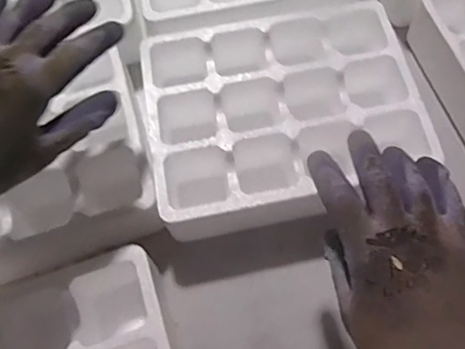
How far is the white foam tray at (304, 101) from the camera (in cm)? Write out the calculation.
Edge pixels: (149, 144), (418, 91)
Actual span ≈ 26.0 cm
Apparent span = √((418 - 149)² + (144 - 91)²) = 274 px
Focal length ≈ 520 px
Depth = focal length × actual span / apparent span = 520 × 26.0 / 274 = 49.3 cm
